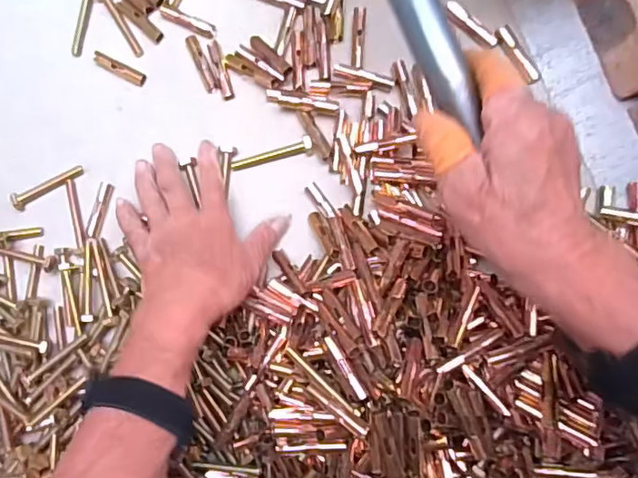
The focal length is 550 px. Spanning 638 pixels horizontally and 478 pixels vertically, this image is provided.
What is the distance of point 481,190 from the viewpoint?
289 mm

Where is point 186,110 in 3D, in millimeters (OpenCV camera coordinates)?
(-112, -107, 457)

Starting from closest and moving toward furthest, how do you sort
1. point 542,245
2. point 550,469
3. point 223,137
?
point 542,245, point 550,469, point 223,137

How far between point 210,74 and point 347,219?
165mm

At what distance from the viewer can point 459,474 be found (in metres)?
0.399

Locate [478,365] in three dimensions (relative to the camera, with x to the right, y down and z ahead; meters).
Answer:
(0.103, 0.084, 0.384)

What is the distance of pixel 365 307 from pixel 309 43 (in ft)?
0.713

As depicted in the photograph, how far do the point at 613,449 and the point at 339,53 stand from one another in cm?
35.0

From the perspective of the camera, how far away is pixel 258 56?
454 millimetres

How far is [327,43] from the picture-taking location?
45.8cm

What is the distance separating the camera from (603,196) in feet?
1.453

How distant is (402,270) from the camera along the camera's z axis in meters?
0.413

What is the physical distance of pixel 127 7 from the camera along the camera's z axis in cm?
45.9

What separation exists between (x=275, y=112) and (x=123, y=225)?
0.153m

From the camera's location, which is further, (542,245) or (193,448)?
(193,448)

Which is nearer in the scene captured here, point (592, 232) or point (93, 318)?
point (592, 232)

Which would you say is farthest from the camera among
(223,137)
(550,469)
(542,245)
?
(223,137)

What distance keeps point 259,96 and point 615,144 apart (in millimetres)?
268

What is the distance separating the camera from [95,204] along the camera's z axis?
0.444 m

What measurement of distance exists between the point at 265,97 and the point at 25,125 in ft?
0.689

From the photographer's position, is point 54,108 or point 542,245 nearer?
point 542,245

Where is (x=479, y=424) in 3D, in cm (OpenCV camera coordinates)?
(10.1, 12.1, 37.5)

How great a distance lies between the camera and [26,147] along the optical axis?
1.495ft
